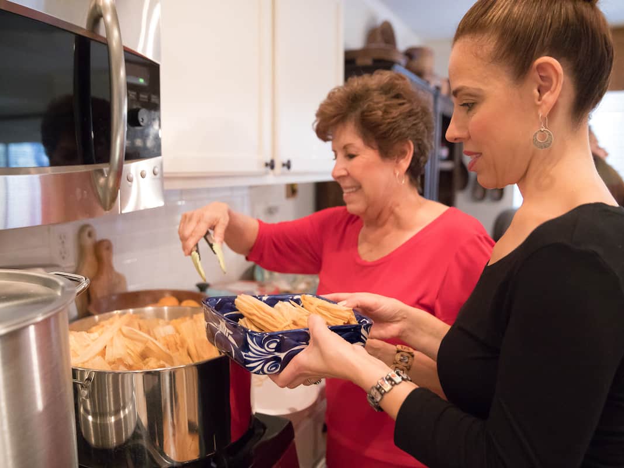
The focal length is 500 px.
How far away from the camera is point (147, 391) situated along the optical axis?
769 millimetres

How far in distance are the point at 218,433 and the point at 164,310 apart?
0.37 metres

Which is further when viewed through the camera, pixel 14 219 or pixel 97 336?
pixel 97 336

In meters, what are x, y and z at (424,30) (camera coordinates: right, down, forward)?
(0.88, -1.60, 3.94)

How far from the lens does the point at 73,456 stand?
519 millimetres

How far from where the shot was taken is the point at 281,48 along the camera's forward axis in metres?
1.73

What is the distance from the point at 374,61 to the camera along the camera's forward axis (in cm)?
256

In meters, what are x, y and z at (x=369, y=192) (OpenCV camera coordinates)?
(0.15, -0.11, 1.31)

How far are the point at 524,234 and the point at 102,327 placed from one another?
31.2 inches

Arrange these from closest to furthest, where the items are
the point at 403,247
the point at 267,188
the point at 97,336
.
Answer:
the point at 97,336 → the point at 403,247 → the point at 267,188

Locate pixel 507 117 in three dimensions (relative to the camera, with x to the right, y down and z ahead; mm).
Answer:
(271, -161, 697)

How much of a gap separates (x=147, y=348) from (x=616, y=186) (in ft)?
10.6

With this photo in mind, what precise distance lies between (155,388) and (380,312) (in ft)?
1.53

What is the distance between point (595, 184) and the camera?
0.67 meters

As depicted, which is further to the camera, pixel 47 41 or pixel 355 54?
pixel 355 54

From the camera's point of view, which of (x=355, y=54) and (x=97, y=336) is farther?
(x=355, y=54)

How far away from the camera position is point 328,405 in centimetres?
130

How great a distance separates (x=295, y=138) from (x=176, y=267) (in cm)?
65

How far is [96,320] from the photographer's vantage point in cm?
108

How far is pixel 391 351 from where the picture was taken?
1086 mm

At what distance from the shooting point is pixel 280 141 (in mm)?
1778

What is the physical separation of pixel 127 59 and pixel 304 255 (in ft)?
2.71

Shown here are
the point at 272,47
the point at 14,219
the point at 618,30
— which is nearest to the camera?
the point at 14,219
